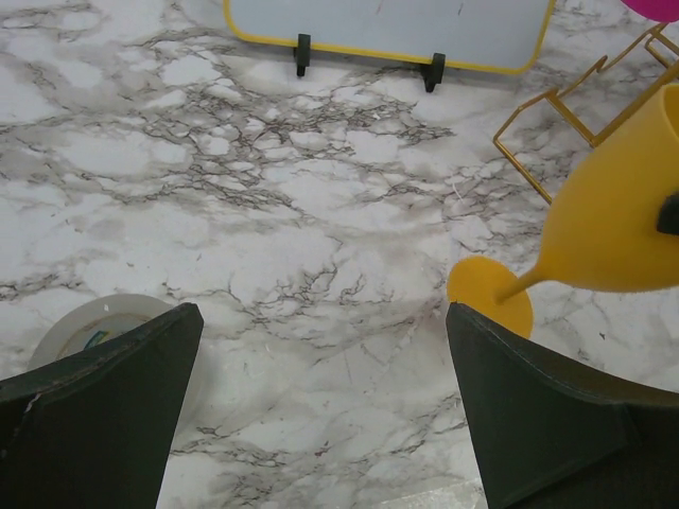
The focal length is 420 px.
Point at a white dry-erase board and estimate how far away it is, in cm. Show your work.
Location: (493, 36)
Opposite edges: (238, 37), (542, 37)
Apparent size = 542 - 238 = 304 px
True size ≈ 33.7 cm
Distance from the camera = focal length × true size / apparent size = 420 × 33.7 / 304 = 46.6 cm
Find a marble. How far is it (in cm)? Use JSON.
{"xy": [175, 170], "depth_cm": 38.7}
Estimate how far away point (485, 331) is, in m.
0.113
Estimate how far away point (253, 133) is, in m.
0.418
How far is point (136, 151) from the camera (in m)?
0.387
